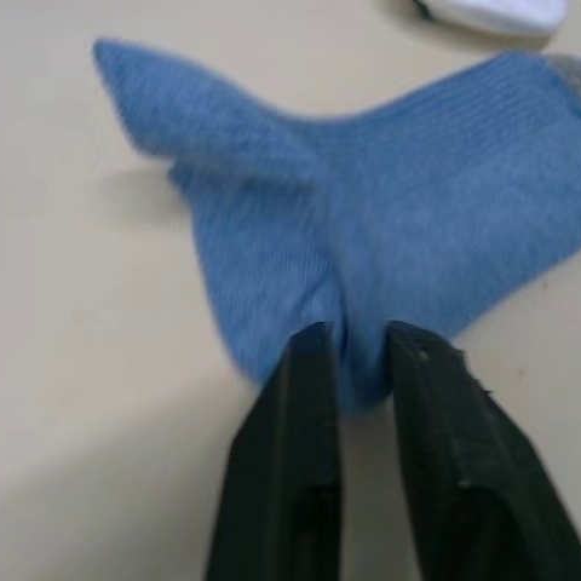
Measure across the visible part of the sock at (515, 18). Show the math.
Physical span ≈ 5.9 cm
Edge pixels: (432, 18), (564, 18)
Span in the image = 564 − 432 = 132 px
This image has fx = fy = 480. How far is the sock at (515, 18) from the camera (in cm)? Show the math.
Depth = focal length × physical span ÷ span in the image = 480 × 5.9 ÷ 132 = 21.5 cm
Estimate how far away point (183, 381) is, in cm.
10.7
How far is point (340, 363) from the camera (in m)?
0.097
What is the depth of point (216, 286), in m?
0.113
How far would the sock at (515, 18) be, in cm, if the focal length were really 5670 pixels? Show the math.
Depth = focal length × physical span ÷ span in the image = 5670 × 5.9 ÷ 132 = 253.4 cm
